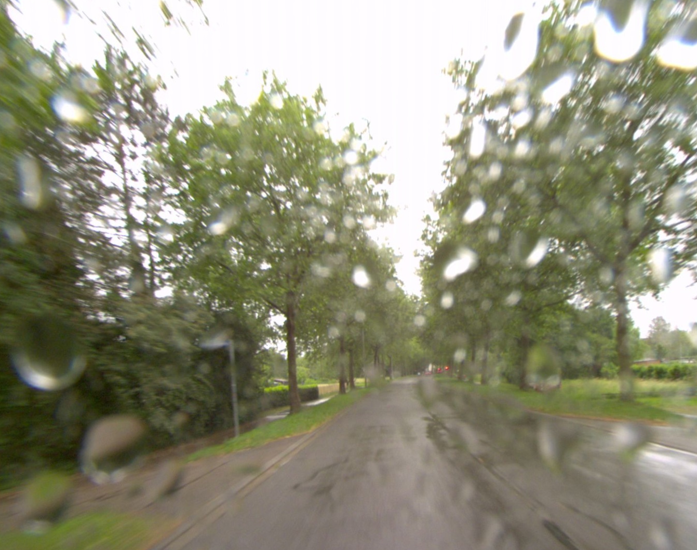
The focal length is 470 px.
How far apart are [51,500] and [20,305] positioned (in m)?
5.92

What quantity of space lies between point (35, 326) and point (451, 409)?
584 inches

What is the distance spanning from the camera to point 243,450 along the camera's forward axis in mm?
11735

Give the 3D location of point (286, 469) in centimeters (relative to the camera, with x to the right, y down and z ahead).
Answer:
(-113, 361, 835)

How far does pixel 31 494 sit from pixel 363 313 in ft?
84.7

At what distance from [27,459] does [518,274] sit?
23.1 m

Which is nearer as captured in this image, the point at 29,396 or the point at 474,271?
the point at 29,396

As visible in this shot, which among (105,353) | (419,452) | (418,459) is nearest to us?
(418,459)

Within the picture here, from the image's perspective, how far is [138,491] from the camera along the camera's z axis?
8607 mm

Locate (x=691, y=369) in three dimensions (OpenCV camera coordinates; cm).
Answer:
(3073, 819, 3913)

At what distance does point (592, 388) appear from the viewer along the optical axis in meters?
36.8

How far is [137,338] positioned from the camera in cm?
1396

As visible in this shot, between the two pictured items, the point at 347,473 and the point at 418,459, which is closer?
the point at 347,473

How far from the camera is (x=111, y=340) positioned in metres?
16.2

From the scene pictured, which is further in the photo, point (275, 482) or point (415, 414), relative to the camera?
point (415, 414)

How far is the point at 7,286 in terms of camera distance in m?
14.5

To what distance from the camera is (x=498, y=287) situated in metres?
33.1

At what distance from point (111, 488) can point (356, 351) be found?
47.9m

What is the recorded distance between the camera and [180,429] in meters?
23.2

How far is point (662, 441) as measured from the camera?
897 cm

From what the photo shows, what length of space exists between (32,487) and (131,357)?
5098 mm

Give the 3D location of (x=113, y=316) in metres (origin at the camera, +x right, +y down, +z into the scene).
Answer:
(-7.20, 1.42, 15.36)

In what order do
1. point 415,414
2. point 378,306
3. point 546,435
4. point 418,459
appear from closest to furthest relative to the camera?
point 418,459 < point 546,435 < point 415,414 < point 378,306
